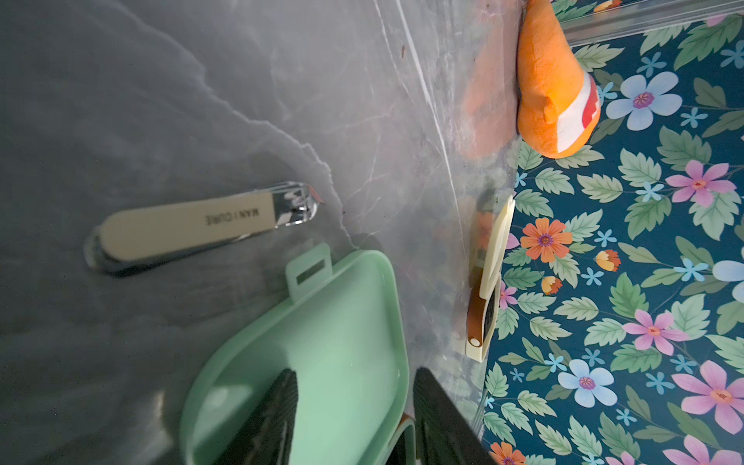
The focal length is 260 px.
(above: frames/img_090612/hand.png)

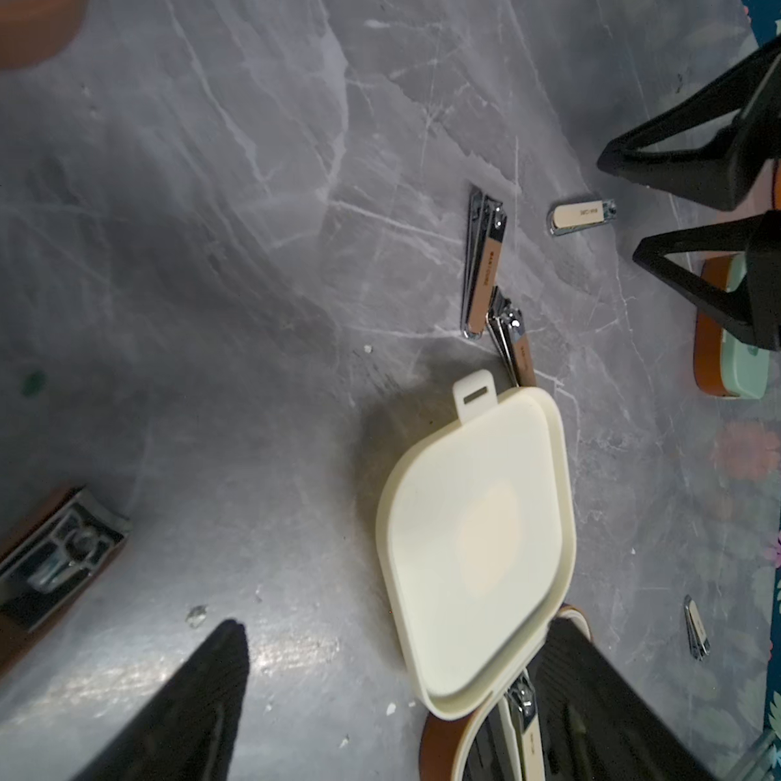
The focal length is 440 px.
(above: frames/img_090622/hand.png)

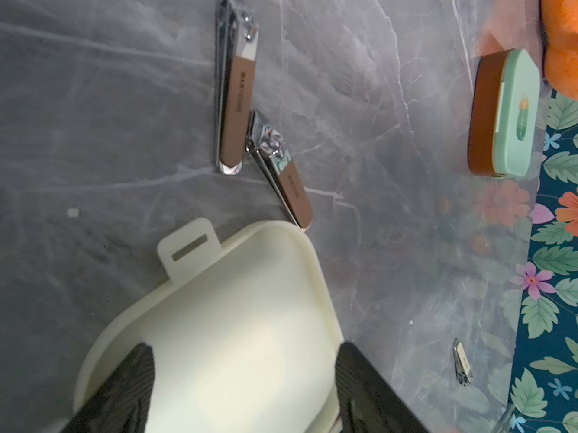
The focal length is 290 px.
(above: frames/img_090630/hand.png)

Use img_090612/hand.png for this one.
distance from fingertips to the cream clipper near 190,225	74mm.
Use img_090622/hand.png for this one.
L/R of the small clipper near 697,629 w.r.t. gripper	Right.
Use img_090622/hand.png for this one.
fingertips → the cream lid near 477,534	100mm.
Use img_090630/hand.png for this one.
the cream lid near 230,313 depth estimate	122mm.
